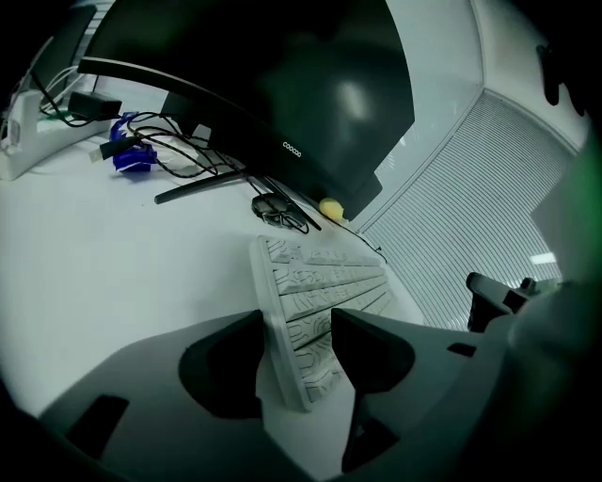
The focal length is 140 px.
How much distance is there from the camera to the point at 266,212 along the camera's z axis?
214 mm

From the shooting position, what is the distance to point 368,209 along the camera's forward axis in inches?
30.97

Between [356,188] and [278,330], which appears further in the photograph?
[356,188]

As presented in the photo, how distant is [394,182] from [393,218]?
220 millimetres

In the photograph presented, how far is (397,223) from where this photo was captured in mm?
750

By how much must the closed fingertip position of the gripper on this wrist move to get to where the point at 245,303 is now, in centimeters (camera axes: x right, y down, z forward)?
(-5.8, 0.6, 1.2)

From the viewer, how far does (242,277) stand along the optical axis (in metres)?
0.138

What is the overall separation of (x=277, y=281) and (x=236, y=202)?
0.554 ft

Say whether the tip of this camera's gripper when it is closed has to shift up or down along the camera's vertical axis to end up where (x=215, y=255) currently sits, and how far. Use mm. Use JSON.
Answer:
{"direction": "up", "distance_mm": 38}

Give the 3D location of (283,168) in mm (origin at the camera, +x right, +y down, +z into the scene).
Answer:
(-45, -200, 373)

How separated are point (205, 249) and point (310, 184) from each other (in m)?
0.403

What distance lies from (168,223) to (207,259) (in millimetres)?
56

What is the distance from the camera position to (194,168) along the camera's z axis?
0.570ft

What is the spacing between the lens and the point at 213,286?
112 millimetres

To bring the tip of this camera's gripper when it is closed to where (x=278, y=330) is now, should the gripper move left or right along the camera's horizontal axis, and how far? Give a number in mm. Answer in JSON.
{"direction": "left", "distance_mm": 21}

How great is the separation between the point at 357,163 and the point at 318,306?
37.6 centimetres

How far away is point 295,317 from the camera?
0.295 ft

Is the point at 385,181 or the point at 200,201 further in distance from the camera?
the point at 385,181

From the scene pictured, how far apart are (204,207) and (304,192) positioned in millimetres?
360

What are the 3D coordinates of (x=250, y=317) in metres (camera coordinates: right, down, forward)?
(-0.029, 0.046, 0.075)

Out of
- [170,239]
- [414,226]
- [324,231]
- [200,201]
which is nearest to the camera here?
[170,239]

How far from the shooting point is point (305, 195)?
479 mm

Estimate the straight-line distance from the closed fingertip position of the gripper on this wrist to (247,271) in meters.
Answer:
0.077

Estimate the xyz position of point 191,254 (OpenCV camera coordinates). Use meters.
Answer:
(-0.101, 0.014, 0.114)

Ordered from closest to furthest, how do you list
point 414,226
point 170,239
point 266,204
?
1. point 170,239
2. point 266,204
3. point 414,226

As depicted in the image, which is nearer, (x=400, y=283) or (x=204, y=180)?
(x=204, y=180)

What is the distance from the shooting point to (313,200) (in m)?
0.510
